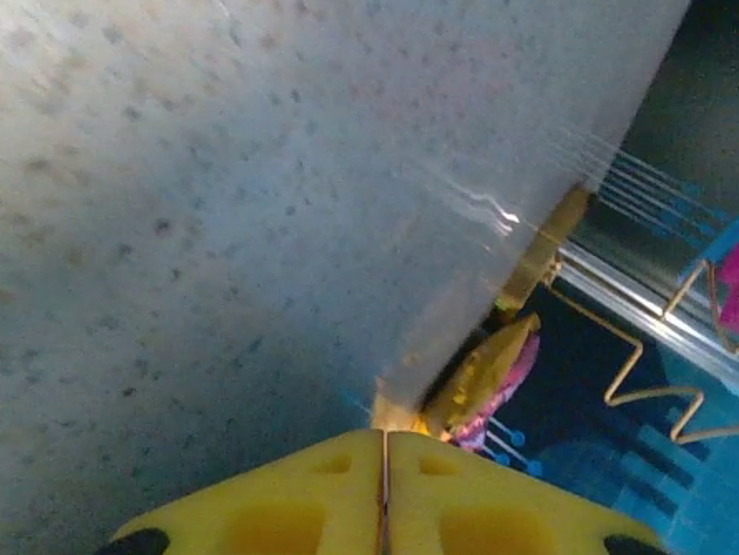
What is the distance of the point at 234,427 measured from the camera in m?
0.18

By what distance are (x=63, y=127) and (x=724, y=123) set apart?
24.26 inches

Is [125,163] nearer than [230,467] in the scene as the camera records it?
Yes

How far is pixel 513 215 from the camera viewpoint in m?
0.36

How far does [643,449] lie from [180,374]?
0.86 metres

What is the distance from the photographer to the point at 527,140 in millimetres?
277

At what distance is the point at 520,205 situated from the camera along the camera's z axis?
356mm

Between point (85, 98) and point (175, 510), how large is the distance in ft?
0.15

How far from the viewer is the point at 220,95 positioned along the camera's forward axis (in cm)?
9.0

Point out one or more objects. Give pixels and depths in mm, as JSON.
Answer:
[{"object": "speckled tabletop", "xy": [178, 130], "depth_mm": 87}]

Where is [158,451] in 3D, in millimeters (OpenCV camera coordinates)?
(-47, 38, 146)

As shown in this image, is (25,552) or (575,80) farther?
(575,80)

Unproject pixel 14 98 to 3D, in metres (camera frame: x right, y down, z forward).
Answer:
(-0.036, -0.018, 0.064)

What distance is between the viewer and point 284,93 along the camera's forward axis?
103 mm

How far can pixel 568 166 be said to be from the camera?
43.5 centimetres

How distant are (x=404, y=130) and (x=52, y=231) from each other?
9.4 cm

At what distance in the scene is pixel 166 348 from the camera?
0.399ft

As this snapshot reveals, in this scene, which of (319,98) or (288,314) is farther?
(288,314)
